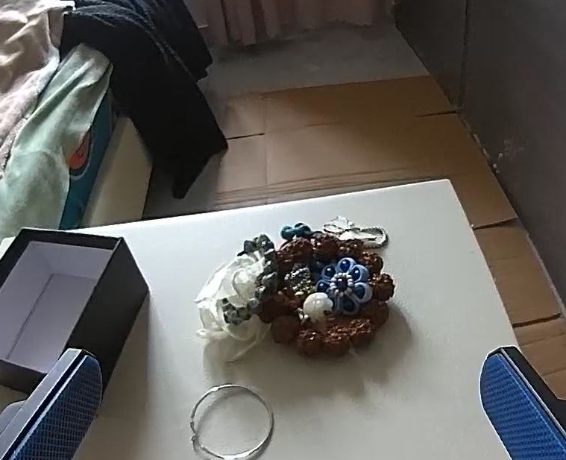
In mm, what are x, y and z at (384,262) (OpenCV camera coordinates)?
(75, 25, 336)

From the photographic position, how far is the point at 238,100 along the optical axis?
1.422m

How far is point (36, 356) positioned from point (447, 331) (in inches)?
11.94

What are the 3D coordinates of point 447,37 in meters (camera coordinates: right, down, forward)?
(0.469, -0.550, 1.174)

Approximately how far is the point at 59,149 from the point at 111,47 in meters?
0.329

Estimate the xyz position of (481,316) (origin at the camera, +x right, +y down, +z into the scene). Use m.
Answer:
(0.134, 0.059, 0.287)

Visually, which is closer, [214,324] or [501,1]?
[214,324]

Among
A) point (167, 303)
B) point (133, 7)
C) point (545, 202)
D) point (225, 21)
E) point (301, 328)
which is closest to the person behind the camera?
point (301, 328)

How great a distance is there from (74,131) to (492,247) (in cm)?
81.1

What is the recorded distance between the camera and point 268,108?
136.0cm

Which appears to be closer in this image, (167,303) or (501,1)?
(167,303)

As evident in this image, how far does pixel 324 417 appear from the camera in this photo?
26.1 cm

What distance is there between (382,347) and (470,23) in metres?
1.008

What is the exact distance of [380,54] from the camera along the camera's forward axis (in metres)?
1.537

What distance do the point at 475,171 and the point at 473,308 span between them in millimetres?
842

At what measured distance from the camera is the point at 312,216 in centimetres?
38.1

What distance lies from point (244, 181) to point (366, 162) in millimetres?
305

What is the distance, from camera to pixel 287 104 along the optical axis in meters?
1.368

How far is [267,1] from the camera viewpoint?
1.503 m

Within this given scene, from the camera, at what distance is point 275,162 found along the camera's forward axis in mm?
1173

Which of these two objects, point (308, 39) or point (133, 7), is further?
point (308, 39)

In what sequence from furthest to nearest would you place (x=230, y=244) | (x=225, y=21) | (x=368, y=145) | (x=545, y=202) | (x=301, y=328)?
1. (x=225, y=21)
2. (x=368, y=145)
3. (x=545, y=202)
4. (x=230, y=244)
5. (x=301, y=328)

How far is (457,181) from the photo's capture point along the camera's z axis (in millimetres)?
1029
